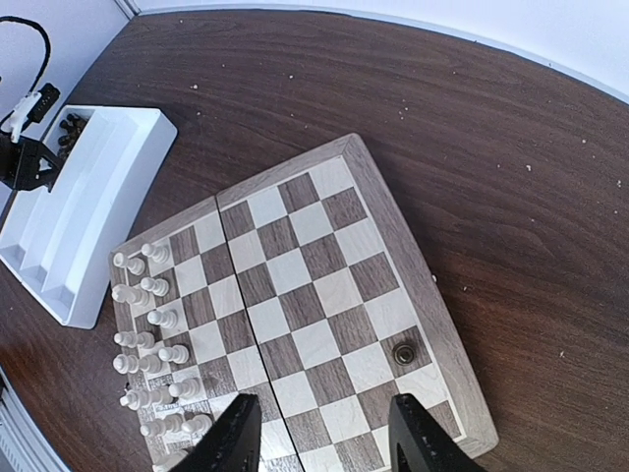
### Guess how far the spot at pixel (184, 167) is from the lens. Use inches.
Approx. 14.0 in.

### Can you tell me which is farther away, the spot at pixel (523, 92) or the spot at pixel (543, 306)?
The spot at pixel (523, 92).

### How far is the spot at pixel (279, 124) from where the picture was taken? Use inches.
Approx. 13.6 in.

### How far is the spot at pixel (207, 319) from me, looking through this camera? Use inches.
Approx. 10.4 in.

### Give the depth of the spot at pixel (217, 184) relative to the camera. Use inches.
Approx. 13.2 in.

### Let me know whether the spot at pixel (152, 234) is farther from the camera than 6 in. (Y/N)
Y.

